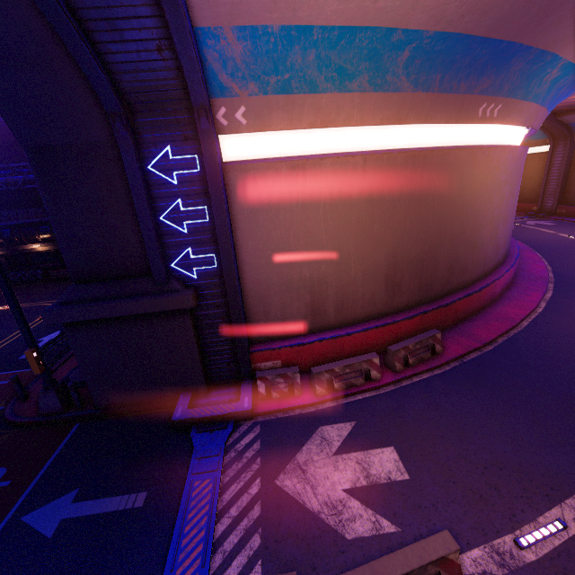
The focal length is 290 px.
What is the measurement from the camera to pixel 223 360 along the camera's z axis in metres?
10.3

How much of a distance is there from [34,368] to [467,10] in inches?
637

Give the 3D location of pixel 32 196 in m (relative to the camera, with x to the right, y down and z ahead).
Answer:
(-25.37, -9.08, 28.64)

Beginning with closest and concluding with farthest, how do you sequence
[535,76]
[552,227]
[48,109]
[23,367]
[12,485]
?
[48,109]
[12,485]
[535,76]
[23,367]
[552,227]

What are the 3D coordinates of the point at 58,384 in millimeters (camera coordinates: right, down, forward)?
(-8177, 3454, 10281)

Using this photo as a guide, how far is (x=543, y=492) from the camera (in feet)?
21.3

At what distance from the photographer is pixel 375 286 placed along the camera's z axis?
1148cm

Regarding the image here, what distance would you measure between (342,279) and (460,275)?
6.74 meters

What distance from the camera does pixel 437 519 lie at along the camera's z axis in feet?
20.3

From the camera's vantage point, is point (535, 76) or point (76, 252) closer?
point (76, 252)

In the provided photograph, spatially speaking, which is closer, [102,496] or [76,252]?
[102,496]

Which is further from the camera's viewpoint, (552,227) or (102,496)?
(552,227)

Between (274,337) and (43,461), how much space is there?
7.84 meters

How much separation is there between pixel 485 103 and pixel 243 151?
9053 mm

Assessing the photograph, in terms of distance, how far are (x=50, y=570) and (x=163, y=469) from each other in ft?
8.49

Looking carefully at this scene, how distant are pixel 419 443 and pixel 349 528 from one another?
3042 millimetres

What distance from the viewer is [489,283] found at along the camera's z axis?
14.5 meters

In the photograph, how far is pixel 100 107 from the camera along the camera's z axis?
23.7 feet

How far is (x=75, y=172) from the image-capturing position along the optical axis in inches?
314

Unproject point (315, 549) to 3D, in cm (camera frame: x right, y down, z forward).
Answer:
(58, 535, 587)

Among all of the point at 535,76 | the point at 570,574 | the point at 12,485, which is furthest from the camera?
the point at 535,76

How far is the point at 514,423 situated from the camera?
826 centimetres

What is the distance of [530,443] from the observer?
7645 mm
